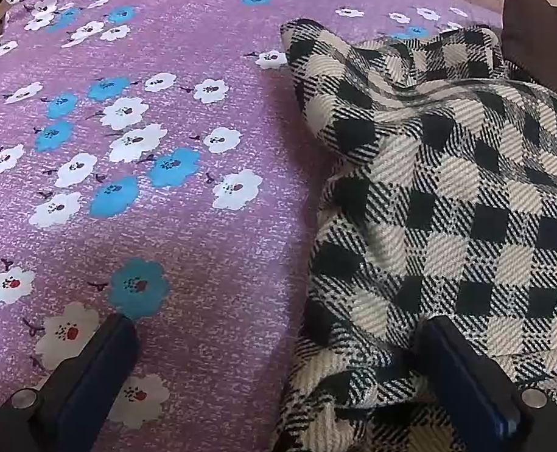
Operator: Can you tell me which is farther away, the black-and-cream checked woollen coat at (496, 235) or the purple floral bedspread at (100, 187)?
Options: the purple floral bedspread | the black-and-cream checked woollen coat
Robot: the purple floral bedspread
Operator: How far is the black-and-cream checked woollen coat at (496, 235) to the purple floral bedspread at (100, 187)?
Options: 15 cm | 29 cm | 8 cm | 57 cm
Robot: 15 cm
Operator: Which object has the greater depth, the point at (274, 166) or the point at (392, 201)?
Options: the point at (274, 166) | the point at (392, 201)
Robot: the point at (274, 166)
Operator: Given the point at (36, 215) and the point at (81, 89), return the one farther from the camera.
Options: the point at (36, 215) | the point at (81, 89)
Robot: the point at (81, 89)
